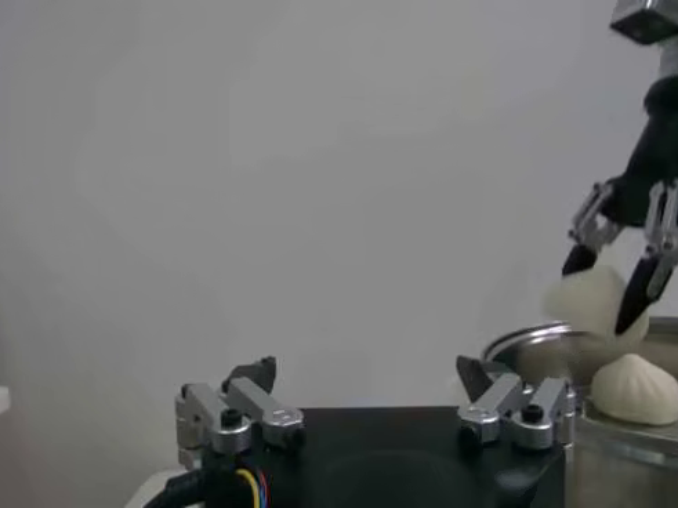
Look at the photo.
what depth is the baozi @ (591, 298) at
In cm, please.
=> 35.0 centimetres
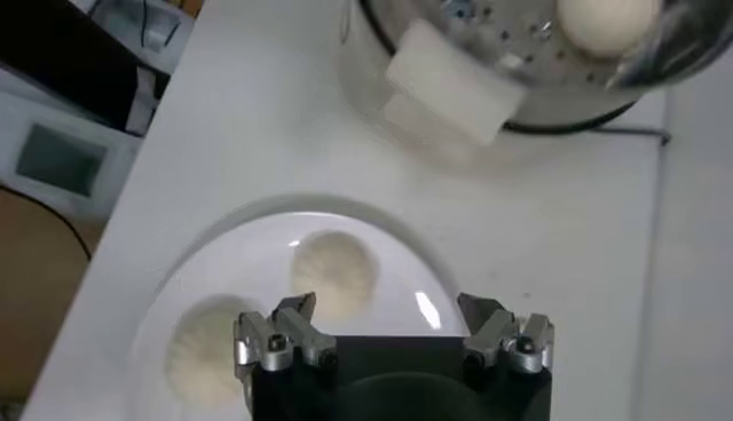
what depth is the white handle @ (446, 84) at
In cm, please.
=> 23.3 centimetres
